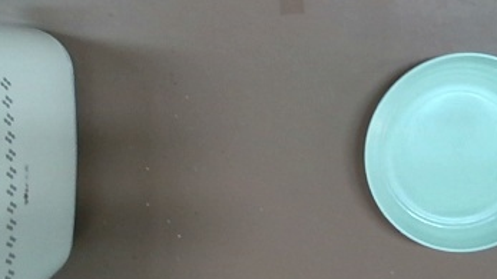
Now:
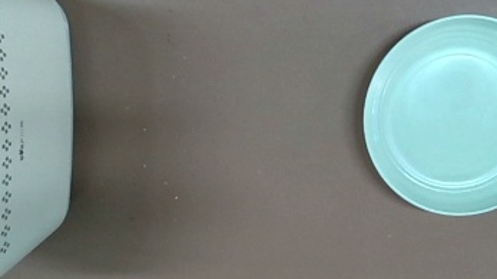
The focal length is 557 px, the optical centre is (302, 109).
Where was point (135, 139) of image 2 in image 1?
[138, 178]
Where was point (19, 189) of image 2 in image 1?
[23, 233]
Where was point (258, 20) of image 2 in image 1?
[259, 60]
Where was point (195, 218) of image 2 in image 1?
[198, 256]
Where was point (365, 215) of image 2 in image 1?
[368, 252]
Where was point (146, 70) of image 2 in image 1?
[149, 110]
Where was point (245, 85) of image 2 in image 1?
[247, 123]
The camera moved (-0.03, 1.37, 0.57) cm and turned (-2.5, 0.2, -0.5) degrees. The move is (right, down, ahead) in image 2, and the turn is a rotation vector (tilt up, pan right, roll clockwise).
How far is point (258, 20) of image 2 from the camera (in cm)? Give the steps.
Match in image 1: (259, 60)
Lens distortion: small
Without the rotation = (259, 60) rotated by (2.5, -0.2, 0.5) degrees = (257, 35)
Parallax in y = 35 - 20 = 15 px
Pixels from centre = 35 - 109 = -74 px
Depth = (focal length × move down - pixels from centre × move ahead) / parallax = (557 × 1.37 - (-74) × 0.57) / 15 = (763.09 - (-42.18)) / 15 = 805.27 / 15 = 53.7 cm
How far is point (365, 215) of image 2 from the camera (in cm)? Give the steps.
Match in image 1: (368, 252)
Lens distortion: small
Without the rotation = (368, 252) rotated by (2.5, -0.2, 0.5) degrees = (364, 227)
Parallax in y = 227 - 215 = 12 px
Pixels from centre = 227 - 109 = 118 px
Depth = (focal length × move down - pixels from centre × move ahead) / parallax = (557 × 1.37 - 118 × 0.57) / 12 = (763.09 - 67.26) / 12 = 695.83 / 12 = 58.0 cm
